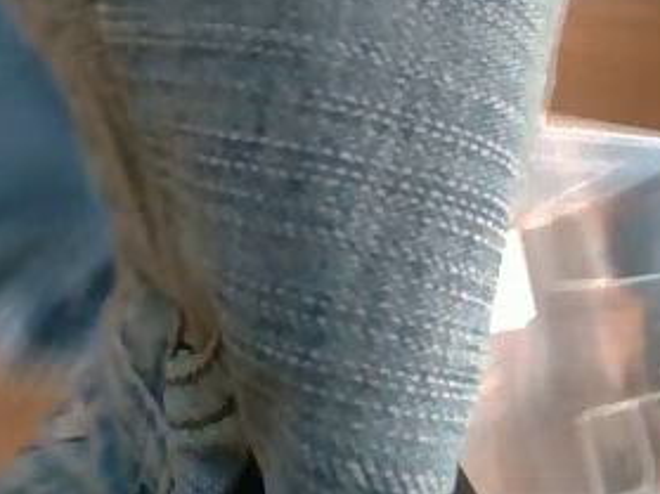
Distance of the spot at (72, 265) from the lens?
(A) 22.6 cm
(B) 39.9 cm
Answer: (B) 39.9 cm
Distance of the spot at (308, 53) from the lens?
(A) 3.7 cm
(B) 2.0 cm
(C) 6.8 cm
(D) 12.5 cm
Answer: (C) 6.8 cm
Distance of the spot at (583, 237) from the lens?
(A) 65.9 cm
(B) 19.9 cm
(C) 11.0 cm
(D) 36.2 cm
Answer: (A) 65.9 cm
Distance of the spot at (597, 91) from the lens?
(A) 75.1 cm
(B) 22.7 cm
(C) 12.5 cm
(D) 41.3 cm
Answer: (A) 75.1 cm
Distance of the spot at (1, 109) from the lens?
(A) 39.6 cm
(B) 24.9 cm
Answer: (A) 39.6 cm
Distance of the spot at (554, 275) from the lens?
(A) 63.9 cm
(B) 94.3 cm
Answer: (A) 63.9 cm
